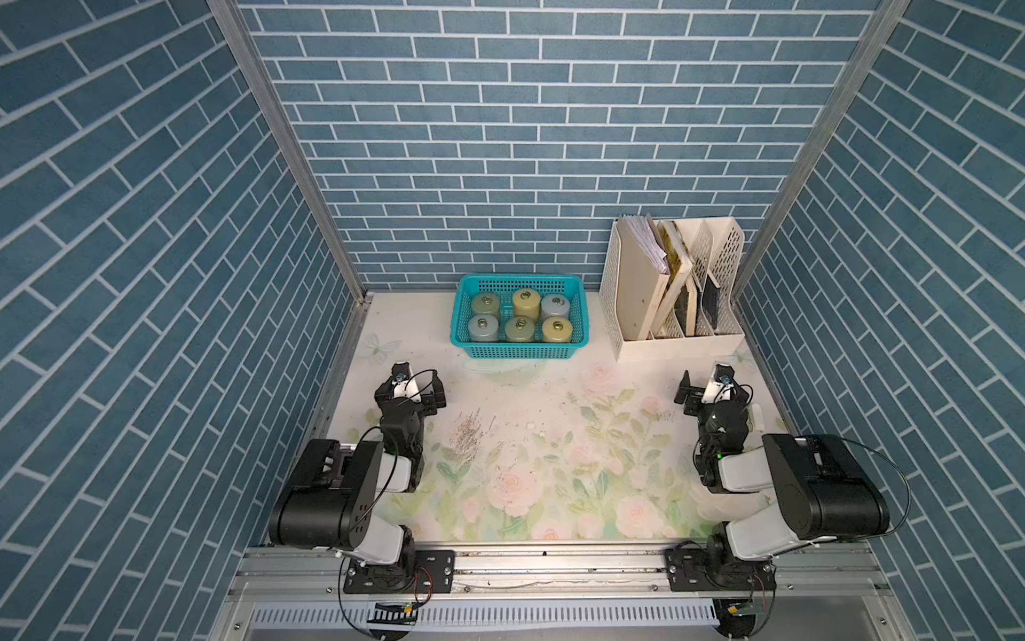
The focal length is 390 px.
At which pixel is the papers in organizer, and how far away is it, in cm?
(641, 229), 96.3 cm
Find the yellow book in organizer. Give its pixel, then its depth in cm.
(674, 264), 94.3 cm
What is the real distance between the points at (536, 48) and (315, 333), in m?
0.847
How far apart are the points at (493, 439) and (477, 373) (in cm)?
19.6
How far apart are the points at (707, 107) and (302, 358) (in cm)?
110.6
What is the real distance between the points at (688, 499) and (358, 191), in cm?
107.3
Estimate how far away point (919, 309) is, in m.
0.677
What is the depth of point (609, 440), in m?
0.927
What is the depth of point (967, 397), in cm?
60.2
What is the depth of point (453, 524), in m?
0.816
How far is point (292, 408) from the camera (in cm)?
93.2
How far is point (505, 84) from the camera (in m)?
0.819
